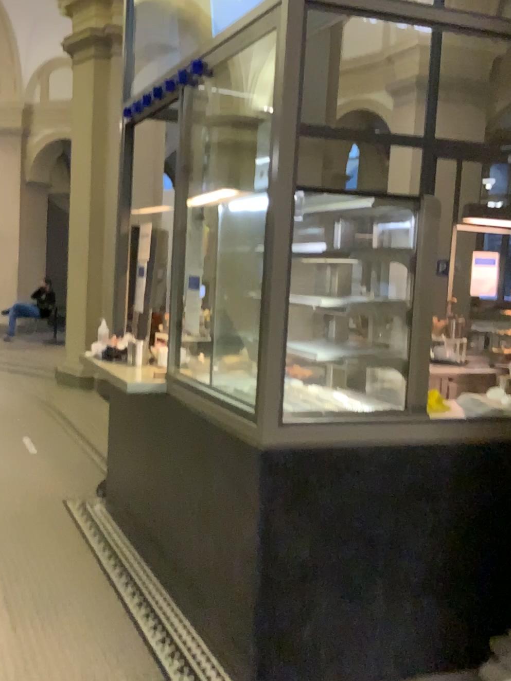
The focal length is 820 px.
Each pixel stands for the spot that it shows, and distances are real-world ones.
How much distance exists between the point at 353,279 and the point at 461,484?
107 centimetres

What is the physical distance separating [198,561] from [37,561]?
3.54ft

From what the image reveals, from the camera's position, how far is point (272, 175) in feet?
9.48

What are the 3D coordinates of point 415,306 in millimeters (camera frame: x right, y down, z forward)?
(641, -136, 3342)

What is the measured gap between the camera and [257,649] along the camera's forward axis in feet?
10.0

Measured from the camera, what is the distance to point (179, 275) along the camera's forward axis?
13.0 ft

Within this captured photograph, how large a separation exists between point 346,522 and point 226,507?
0.46 metres

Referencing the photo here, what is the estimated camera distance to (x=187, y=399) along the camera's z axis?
354 centimetres

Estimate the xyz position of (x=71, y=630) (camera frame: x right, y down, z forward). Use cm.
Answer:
(-76, 121, 340)

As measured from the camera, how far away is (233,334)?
14.3 ft

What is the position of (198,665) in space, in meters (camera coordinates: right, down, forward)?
(-0.22, 1.26, 3.18)

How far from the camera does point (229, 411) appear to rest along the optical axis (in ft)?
10.6

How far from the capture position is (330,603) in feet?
10.3

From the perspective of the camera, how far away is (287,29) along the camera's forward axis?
2.83m

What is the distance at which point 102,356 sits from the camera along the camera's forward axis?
4.25 metres

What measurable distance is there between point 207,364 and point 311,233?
79cm

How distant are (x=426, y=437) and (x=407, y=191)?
98cm
